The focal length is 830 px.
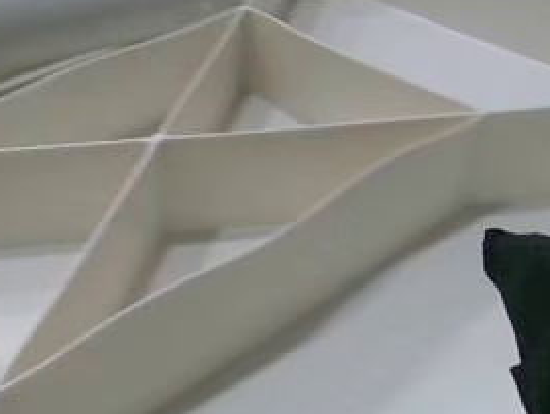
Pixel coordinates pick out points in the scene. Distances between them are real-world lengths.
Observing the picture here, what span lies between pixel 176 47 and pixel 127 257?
105 mm

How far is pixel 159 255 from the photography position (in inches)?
8.98

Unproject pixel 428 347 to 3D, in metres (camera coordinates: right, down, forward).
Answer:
(0.037, 0.034, 0.207)

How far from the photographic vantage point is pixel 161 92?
0.284 m

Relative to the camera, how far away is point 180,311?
187mm

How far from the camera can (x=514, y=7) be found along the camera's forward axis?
0.359m

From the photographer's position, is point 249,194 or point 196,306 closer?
point 196,306

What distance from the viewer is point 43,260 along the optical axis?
22.1cm

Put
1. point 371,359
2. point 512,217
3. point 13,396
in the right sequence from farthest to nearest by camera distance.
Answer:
1. point 512,217
2. point 371,359
3. point 13,396

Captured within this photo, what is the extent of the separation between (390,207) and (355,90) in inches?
2.57

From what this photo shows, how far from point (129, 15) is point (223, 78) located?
4.7cm

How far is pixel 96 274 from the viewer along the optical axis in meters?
0.198

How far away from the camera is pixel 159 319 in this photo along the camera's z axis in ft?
0.602

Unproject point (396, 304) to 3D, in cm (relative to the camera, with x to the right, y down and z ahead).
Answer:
(3.1, 2.5, 21.9)

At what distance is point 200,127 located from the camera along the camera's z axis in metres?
0.267

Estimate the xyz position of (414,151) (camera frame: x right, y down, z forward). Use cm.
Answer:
(3.9, -1.6, 24.1)

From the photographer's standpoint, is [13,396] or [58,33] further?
[58,33]

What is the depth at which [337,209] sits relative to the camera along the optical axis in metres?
0.220

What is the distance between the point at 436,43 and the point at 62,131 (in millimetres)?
174

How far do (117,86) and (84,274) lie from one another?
0.102 m

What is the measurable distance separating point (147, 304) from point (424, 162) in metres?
0.100

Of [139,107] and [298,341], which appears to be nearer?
[298,341]

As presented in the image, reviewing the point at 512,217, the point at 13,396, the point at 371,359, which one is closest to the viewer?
the point at 13,396
